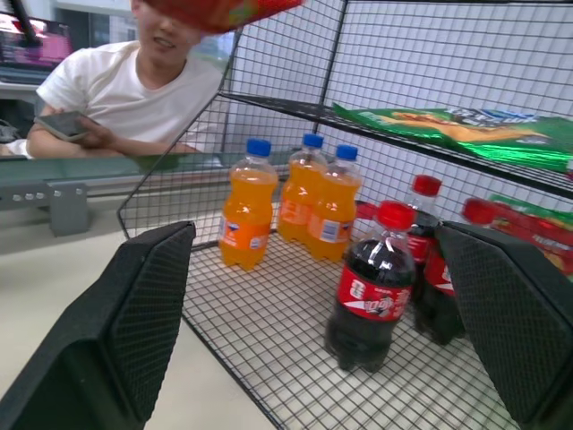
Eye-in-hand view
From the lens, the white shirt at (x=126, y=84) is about 89.1 cm away.
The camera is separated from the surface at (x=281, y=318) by 37.2 cm.
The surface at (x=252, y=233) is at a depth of 41.5 cm.
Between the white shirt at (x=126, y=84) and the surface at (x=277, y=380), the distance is 85.3 cm.
